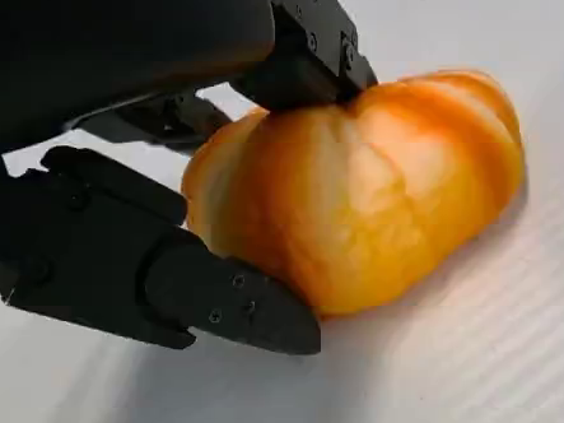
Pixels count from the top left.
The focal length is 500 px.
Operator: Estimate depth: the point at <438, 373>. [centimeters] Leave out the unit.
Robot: 11.6
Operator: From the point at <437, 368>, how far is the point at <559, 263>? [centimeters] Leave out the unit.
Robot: 4.0
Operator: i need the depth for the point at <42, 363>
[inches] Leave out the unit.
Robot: 6.8
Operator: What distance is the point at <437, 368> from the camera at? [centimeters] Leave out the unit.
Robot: 11.8
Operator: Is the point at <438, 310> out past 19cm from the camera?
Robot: no
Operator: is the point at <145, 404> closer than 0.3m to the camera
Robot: yes
